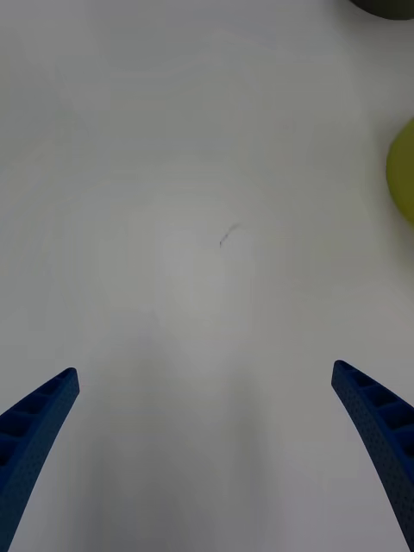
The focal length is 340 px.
Measure how far pixel column 216, row 503 and pixel column 96, row 244 are from each other. (Unit: cm)
24.0cm
Can you tell how far pixel column 96, row 244 is from the camera in cm?
29.8cm
Distance of pixel column 82, row 136 from the lens in cm?
31.8cm
